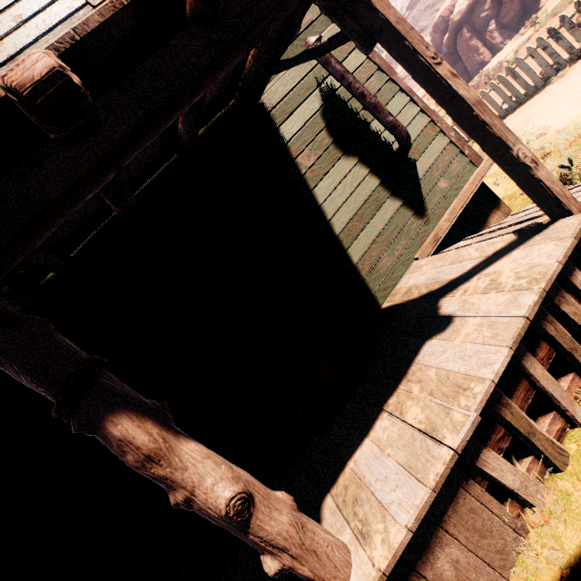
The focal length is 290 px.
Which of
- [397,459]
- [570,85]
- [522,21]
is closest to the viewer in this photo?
[397,459]

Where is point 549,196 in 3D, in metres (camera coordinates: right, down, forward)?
(2.03, -0.74, 2.28)

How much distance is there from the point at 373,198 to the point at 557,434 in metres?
3.10

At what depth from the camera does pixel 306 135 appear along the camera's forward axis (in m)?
3.86

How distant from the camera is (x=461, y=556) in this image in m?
1.77

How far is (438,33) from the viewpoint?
22.0m

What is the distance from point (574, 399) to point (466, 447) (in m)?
0.97

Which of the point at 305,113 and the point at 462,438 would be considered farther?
the point at 305,113

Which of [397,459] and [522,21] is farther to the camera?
[522,21]

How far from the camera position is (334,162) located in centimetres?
390

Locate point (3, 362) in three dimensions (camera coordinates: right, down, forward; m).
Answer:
(-1.39, 0.35, 1.41)

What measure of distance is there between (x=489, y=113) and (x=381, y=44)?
0.96m

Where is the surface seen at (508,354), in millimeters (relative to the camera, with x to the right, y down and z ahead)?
(1409, 413, 1875)

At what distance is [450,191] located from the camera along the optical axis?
431 cm

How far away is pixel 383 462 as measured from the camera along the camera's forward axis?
6.78 feet

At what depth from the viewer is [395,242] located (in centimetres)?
402

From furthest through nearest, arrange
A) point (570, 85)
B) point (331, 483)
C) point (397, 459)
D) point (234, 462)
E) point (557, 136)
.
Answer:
point (570, 85) > point (557, 136) > point (234, 462) > point (331, 483) > point (397, 459)

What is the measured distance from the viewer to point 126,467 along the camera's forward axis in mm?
3053

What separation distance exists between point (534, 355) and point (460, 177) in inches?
129

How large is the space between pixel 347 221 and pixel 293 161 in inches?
41.3

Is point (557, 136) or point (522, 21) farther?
point (522, 21)

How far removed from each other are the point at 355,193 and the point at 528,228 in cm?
199

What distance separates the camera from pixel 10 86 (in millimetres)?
1027
